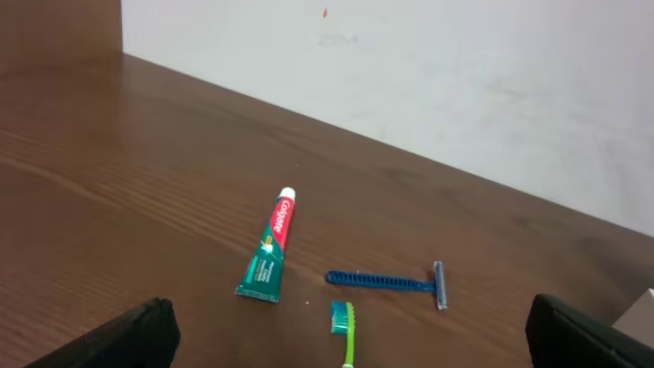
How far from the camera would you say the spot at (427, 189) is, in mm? 523 mm from the camera.
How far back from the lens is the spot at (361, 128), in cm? 62.3 cm, roughly.
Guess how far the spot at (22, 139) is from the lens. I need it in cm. 40.6 cm from the camera.
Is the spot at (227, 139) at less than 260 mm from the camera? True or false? False
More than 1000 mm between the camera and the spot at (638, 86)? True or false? False
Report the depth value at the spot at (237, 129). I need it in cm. The spot at (237, 129) sits about 54.0 cm away.
